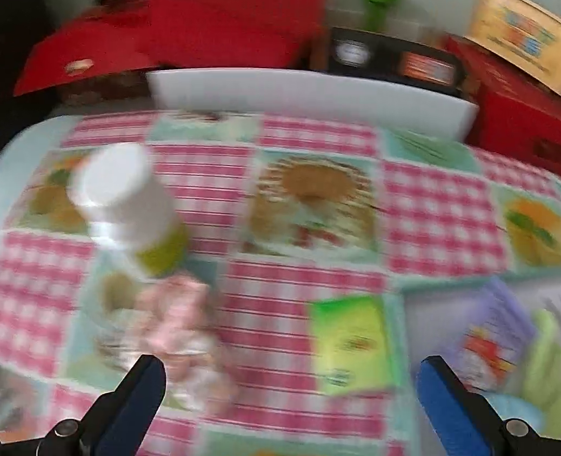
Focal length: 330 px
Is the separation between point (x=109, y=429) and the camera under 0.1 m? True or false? true
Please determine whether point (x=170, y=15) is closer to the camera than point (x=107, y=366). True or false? false
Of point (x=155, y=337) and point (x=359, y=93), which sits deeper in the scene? It would be point (x=359, y=93).
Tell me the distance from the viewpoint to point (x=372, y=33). Roughly 0.32 m.
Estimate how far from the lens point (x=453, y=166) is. About 0.31 m from the camera.
